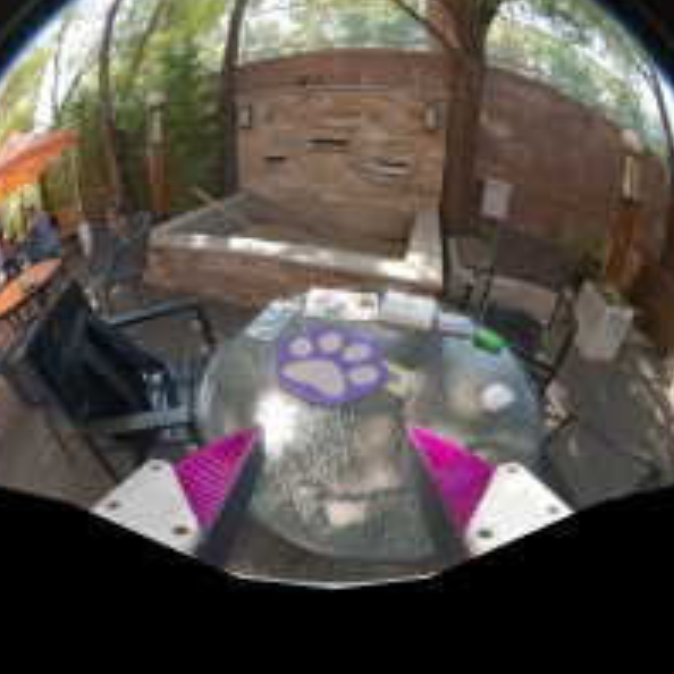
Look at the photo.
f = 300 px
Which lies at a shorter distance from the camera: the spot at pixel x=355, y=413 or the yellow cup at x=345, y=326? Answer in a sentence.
This image doesn't seem to have a yellow cup in it.
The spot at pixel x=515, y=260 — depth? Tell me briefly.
Estimated at 1.41 meters.
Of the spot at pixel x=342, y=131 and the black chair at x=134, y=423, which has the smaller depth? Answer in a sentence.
The black chair at x=134, y=423 is nearer the lens.
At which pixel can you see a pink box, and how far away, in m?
I'd need a view that shows the pink box, and this one doesn't.
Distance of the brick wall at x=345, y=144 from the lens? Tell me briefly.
About 2.85 meters.
